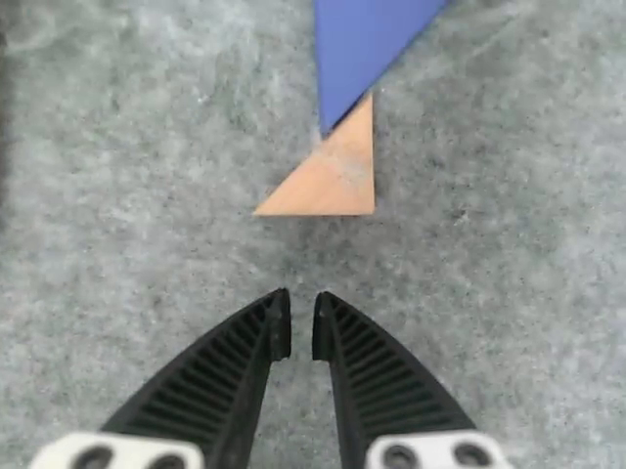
What depth would a depth sensor at the camera report for the surface at [405, 266]?
14 cm

Estimate how far from the lens the surface at [513, 96] is.
14 cm

Please report the distance between the lens and the tan triangle @ [333, 180].
13 cm

Say the depth of the surface at [38, 356].
13 cm

How far does the camera sit from the counter @ [118, 147]?
13 cm

Not the pixel distance, the real one: how far is the surface at [405, 266] from the tan triangle @ [333, 180]?
4 cm

Tell me the distance between the camera and the surface at [356, 191].
13 cm

